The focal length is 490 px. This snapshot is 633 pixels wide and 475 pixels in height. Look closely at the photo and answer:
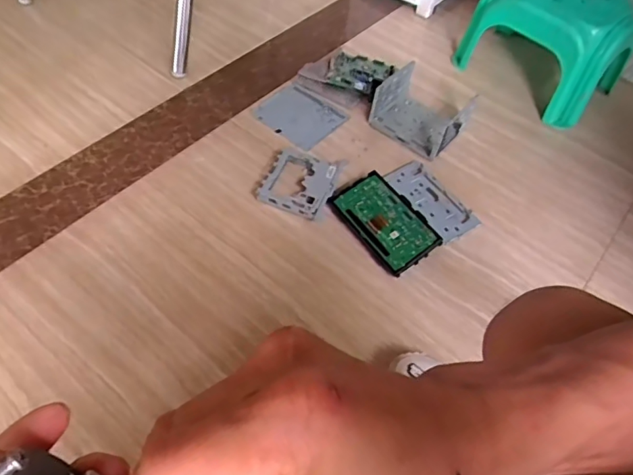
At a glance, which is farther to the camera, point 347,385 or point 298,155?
point 298,155

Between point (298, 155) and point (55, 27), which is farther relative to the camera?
point (55, 27)

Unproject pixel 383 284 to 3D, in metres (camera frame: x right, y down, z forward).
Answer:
(0.119, 0.083, 0.877)

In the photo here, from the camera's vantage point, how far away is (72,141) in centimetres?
101.8

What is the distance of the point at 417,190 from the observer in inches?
38.34

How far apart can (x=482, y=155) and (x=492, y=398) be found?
949 millimetres

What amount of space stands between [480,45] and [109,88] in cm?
89.9

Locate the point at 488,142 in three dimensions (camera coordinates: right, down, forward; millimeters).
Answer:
(383, -210, 1095)

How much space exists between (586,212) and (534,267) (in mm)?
193

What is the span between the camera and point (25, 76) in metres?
1.123

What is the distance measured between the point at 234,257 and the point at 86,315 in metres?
0.262

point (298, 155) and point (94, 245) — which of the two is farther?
point (298, 155)

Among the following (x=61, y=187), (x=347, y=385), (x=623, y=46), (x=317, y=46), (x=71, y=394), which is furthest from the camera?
(x=317, y=46)

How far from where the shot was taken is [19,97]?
3.550 feet

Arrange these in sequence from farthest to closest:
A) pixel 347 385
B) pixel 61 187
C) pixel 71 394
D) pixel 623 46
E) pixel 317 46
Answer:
pixel 317 46 > pixel 61 187 > pixel 623 46 > pixel 71 394 > pixel 347 385

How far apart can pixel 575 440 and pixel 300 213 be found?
762 mm

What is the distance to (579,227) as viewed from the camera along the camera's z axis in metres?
0.967

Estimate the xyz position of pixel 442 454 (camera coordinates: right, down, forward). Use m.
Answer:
(0.044, 0.075, 0.171)

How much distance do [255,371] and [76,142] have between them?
1.007 metres

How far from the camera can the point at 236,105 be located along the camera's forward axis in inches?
43.26

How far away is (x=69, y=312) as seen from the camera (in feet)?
2.683

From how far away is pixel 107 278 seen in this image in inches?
33.53

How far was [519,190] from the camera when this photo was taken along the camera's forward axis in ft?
3.361
